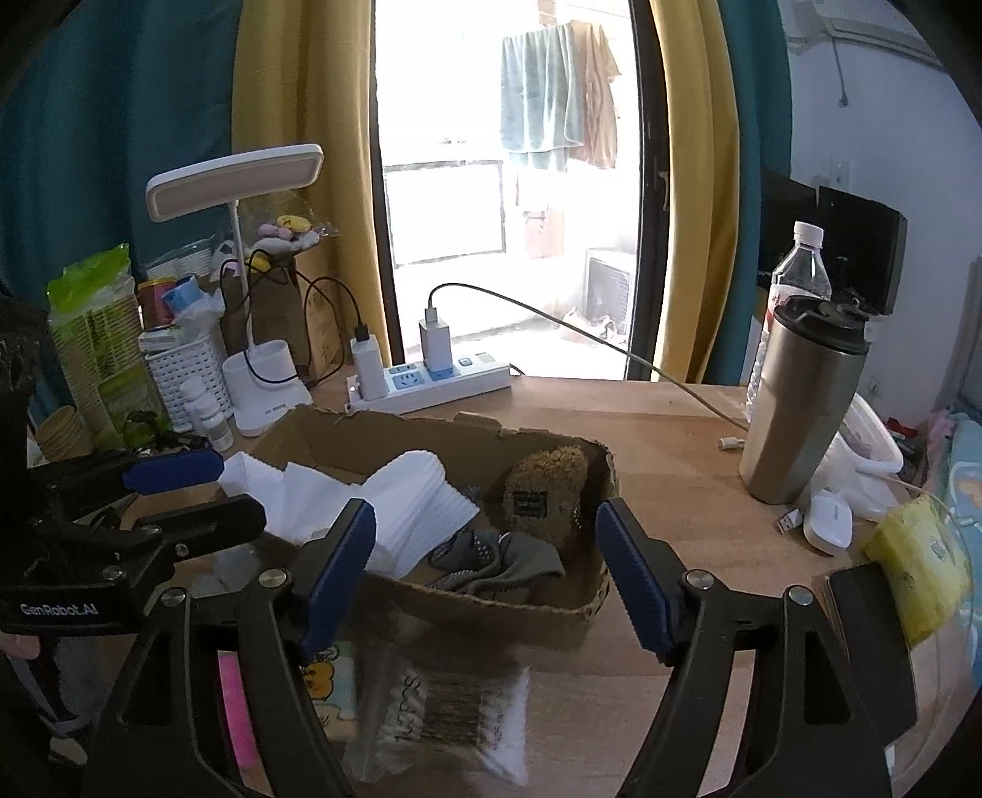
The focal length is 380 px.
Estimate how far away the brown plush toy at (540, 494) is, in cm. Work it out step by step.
True span ≈ 5.2 cm
Opposite edges: (504, 489), (580, 500)
Span in the image = √((580 - 504)² + (500 - 489)²) = 77 px
Depth = focal length × true span / span in the image = 380 × 5.2 / 77 = 25.7 cm
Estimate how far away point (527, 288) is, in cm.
208.8
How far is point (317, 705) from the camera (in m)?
0.136
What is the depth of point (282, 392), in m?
0.433
